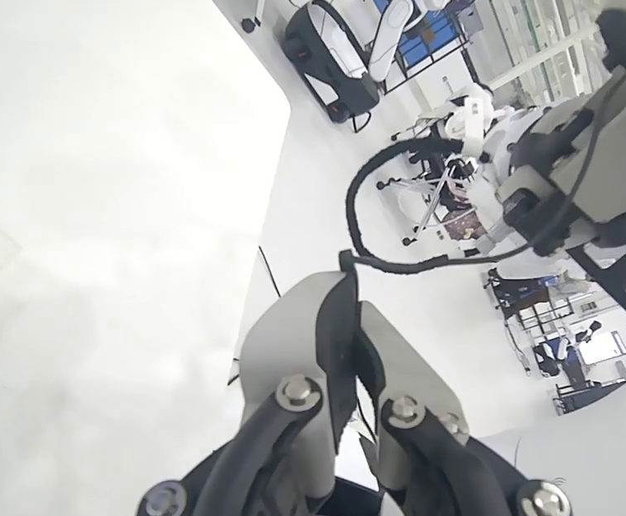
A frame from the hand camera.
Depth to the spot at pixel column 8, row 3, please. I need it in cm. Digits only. 30.7
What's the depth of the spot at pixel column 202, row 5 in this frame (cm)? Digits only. 55.4
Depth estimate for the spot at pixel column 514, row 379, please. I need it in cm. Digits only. 390.8
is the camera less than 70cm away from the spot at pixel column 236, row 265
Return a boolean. true
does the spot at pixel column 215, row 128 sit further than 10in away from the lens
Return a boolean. true
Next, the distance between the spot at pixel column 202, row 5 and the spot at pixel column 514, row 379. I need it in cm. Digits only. 437.8
